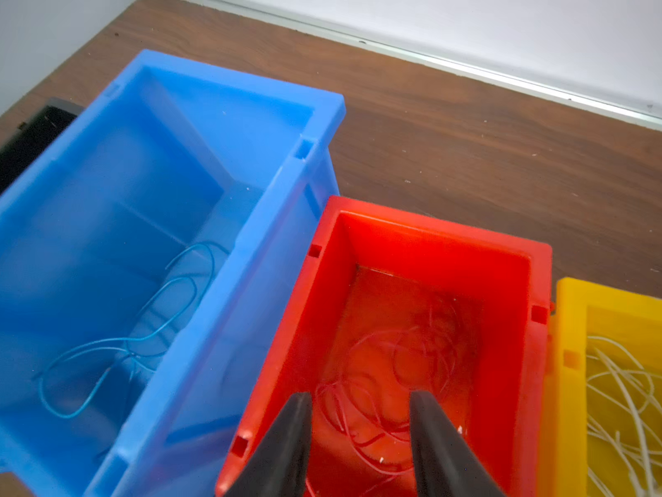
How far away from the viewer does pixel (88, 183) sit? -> about 185 mm
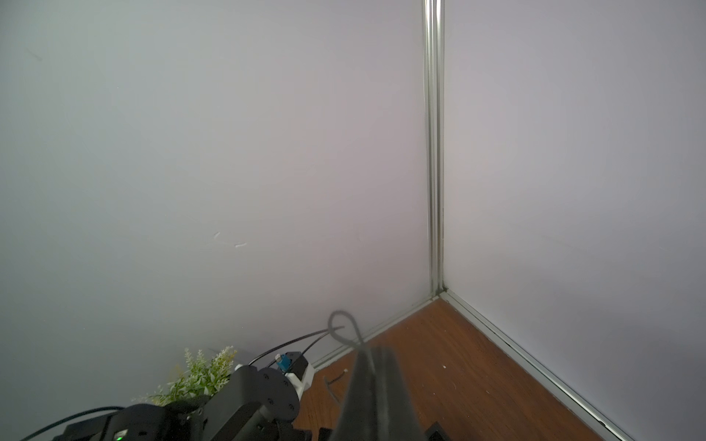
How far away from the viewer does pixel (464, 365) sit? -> about 576 mm
